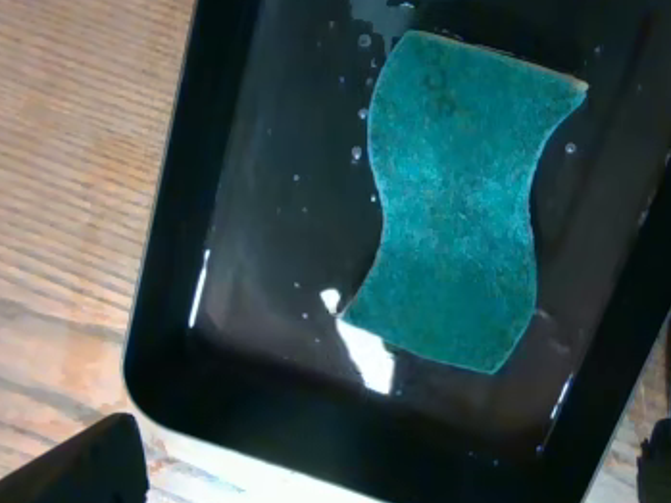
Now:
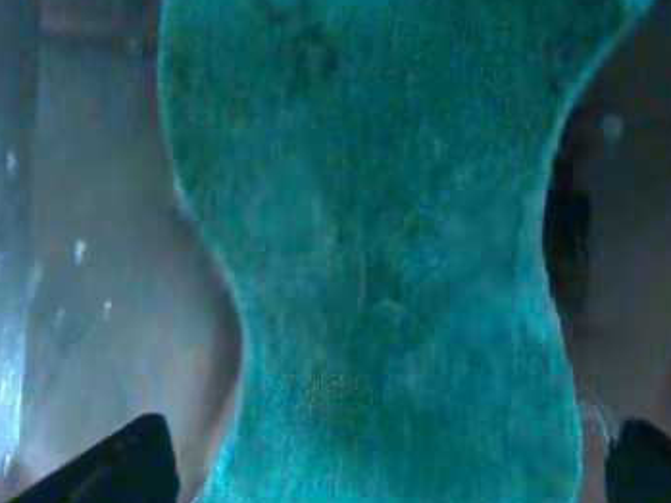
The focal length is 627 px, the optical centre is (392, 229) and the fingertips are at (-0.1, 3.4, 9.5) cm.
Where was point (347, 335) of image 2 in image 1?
[439, 225]
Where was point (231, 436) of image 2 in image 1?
[374, 271]
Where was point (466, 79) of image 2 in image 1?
[504, 123]
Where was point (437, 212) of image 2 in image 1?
[485, 178]
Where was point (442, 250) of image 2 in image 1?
[485, 195]
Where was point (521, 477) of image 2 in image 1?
[506, 304]
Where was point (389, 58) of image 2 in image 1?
[474, 111]
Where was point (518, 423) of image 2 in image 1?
[507, 278]
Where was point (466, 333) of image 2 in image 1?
[490, 233]
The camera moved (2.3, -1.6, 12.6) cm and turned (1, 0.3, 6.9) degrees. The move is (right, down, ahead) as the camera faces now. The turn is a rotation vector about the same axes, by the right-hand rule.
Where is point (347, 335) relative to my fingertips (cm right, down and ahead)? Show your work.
Same point in image 1: (439, 225)
Lens distortion: small
Corrected for the turn = (439, 225) rotated by (-1, -0.3, -6.9) degrees = (436, 230)
Parallax in y = 230 - 335 = -105 px
Pixels from centre = 230 - 229 = 1 px
Depth = (focal length × move down - pixels from centre × move ahead) / parallax = (627 × (-1.6) - 1 × 12.6) / (-105) = (-1003.2 - 12.6) / (-105) = -1015.8 / (-105) = 9.7 cm
Right of the camera = (x - centre x) × depth / focal length = (347 - 392) × 9.7 / 627 = -0.7 cm
Down from the camera = (y - centre y) × depth / focal length = (335 - 229) × 9.7 / 627 = 1.6 cm
From the fingertips = (right, down, depth) - fingertips = (-0.7, 1.6, 9.7) - (-0.1, 3.4, 9.5) = (-0.6, -1.8, 0.2) cm
Between the fingers? maybe
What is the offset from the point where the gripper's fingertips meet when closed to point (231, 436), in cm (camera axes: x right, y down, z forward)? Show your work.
Same point in image 1: (374, 271)
Lens distortion: small
Corrected for the turn = (374, 271) rotated by (-1, -0.3, -6.9) degrees = (377, 284)
Parallax in y = 284 - 436 = -152 px
Pixels from centre = 284 - 229 = 55 px
Depth = (focal length × move down - pixels from centre × move ahead) / parallax = (627 × (-1.6) - 55 × 12.6) / (-152) = (-1003.2 - 693) / (-152) = -1696.2 / (-152) = 11.2 cm
Right of the camera = (x - centre x) × depth / focal length = (231 - 392) × 11.2 / 627 = -2.9 cm
Down from the camera = (y - centre y) × depth / focal length = (436 - 229) × 11.2 / 627 = 3.7 cm
From the fingertips = (right, down, depth) - fingertips = (-2.9, 3.7, 11.2) - (-0.1, 3.4, 9.5) = (-2.8, 0.3, 1.7) cm
Between the fingers? maybe
